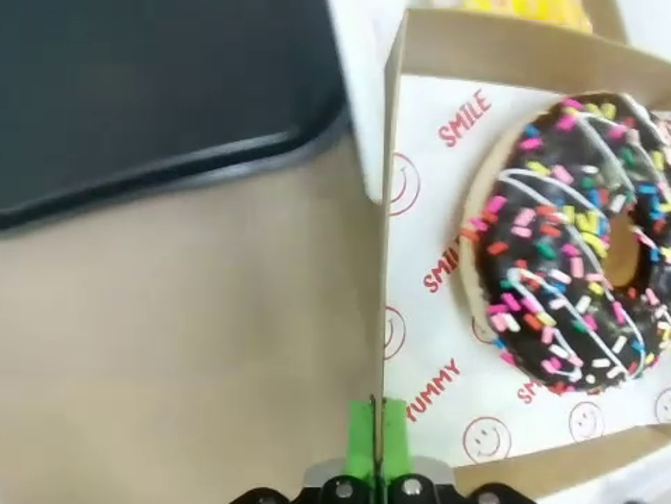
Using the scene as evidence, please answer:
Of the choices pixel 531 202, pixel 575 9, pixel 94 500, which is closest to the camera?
pixel 531 202

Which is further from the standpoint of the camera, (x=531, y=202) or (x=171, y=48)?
(x=171, y=48)

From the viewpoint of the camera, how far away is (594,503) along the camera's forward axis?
0.30m

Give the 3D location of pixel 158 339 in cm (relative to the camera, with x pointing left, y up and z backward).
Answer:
(9.9, -4.8, -26.8)

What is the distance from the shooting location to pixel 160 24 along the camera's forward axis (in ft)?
0.81

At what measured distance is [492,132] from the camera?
0.15m

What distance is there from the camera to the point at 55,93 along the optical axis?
242 mm

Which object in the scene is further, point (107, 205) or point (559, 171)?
point (107, 205)

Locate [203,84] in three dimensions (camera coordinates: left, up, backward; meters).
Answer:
(0.071, 0.090, -0.256)

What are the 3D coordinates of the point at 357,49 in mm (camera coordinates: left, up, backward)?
(-11, 104, -245)

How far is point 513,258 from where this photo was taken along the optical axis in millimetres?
133

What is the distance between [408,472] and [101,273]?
0.22m

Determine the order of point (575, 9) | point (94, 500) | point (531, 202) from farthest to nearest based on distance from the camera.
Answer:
point (94, 500), point (575, 9), point (531, 202)

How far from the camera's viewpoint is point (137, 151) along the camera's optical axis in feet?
0.83

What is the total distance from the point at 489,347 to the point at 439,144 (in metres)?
0.07

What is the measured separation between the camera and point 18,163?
24.3cm

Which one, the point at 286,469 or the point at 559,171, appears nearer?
the point at 559,171

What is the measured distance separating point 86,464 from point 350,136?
0.829 ft

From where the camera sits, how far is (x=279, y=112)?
0.864 ft

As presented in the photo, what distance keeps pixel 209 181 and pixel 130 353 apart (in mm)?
106

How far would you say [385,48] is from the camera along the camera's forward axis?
0.858ft

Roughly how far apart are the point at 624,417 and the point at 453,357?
8.3cm

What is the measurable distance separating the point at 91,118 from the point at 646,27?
0.37 meters
